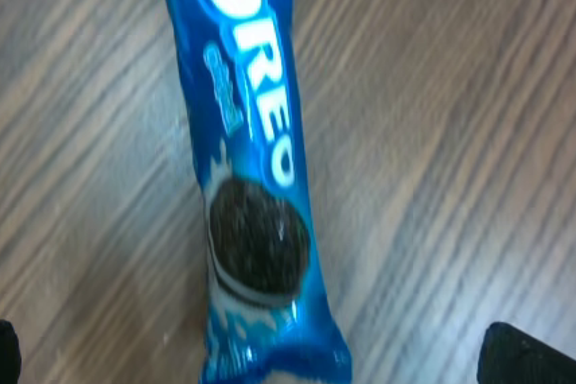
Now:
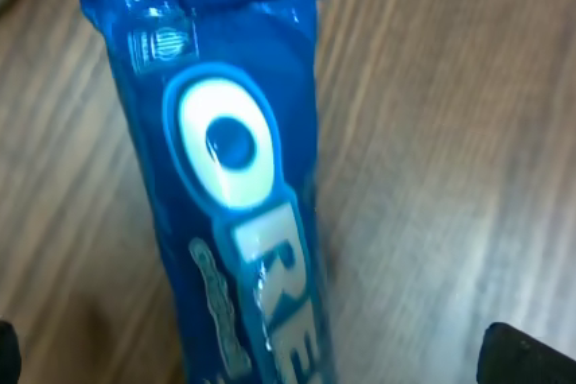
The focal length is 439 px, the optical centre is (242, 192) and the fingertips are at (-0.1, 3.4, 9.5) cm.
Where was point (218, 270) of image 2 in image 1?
[222, 60]
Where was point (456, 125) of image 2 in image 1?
[424, 74]
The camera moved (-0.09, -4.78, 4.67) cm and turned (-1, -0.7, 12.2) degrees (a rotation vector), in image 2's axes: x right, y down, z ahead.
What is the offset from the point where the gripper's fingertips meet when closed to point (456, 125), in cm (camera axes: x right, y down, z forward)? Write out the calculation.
In image 1: (424, 74)
Lens distortion: small
With the camera's turn undone = (424, 74) rotated by (1, 0.7, -12.2) degrees = (401, 28)
Parallax in y = 28 − 125 = -97 px
Pixels from centre = 28 − 192 = -164 px
Depth = (focal length × move down − pixels from centre × move ahead) ÷ parallax = (439 × (-4.78) − (-164) × 4.67) ÷ (-97) = (-2098.42 − (-765.88)) ÷ (-97) = -1332.54 ÷ (-97) = 13.7 cm
Right of the camera = (x − centre x) × depth ÷ focal length = (456 − 242) × 13.7 ÷ 439 = 6.7 cm
Down from the camera = (y − centre y) × depth ÷ focal length = (125 − 192) × 13.7 ÷ 439 = -2.1 cm
Offset = (right, down, depth) − fingertips = (6.7, -2.1, 13.7) − (-0.1, 3.4, 9.5) = (6.8, -5.5, 4.2) cm
Is that point where the fingertips would close? no
